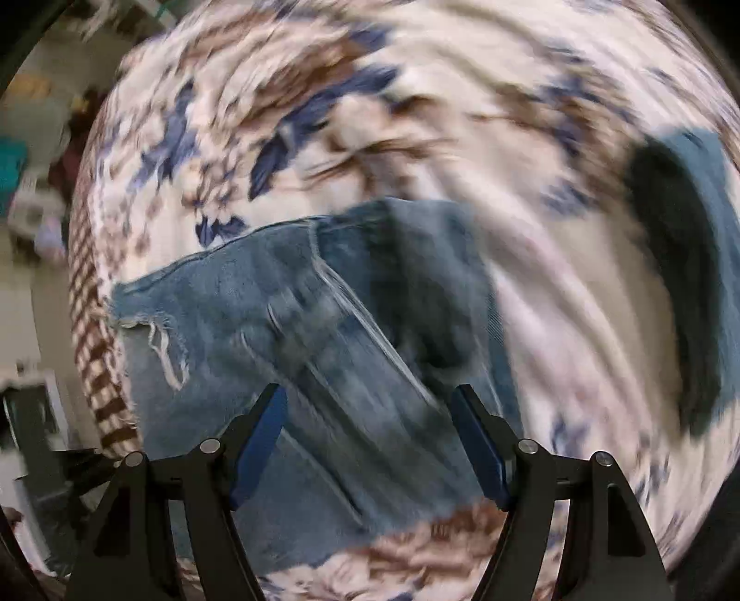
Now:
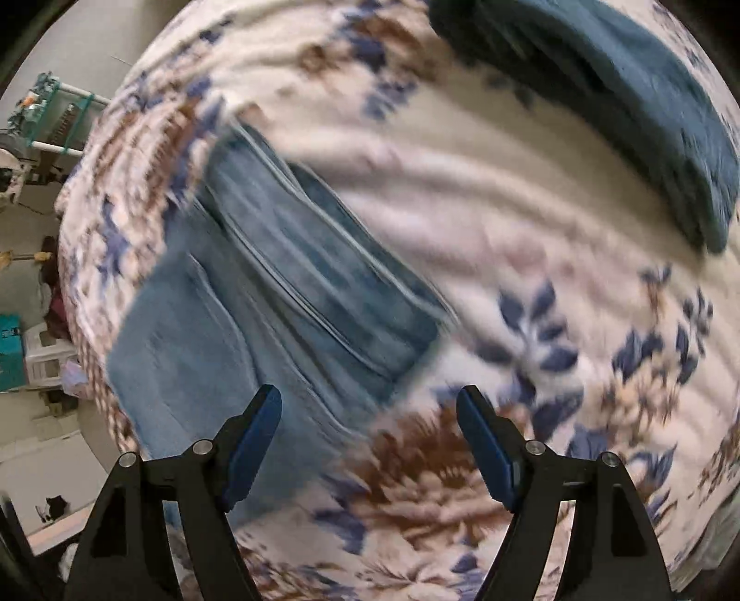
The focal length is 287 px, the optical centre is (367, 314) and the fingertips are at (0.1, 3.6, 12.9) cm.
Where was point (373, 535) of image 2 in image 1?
[342, 557]
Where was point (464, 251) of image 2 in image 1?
[556, 371]
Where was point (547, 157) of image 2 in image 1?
[638, 323]
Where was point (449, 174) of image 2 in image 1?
[582, 309]
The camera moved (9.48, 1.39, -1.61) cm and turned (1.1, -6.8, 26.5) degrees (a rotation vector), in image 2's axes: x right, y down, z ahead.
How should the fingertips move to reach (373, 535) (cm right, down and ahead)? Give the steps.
In image 1: (342, 557)
Lens distortion: too large to triangulate
Depth by eye ≈ 19.8 cm
Right of the camera ≈ 0.6 cm
Down from the camera ≈ 19.6 cm
From the fingertips = (right, down, depth) - fingertips = (0.6, 19.6, 19.8) - (0.1, 3.6, 12.9) = (0.5, 16.0, 6.9) cm
Between the fingers? no
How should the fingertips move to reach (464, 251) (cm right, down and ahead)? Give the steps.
In image 1: (556, 371)
Lens distortion: too large to triangulate
Depth by eye ≈ 16.3 cm
Right of the camera ≈ 5.9 cm
Down from the camera ≈ -3.8 cm
From the fingertips = (right, down, depth) - fingertips = (5.9, -3.8, 16.3) - (0.1, 3.6, 12.9) = (5.8, -7.4, 3.4) cm
Between the fingers? no
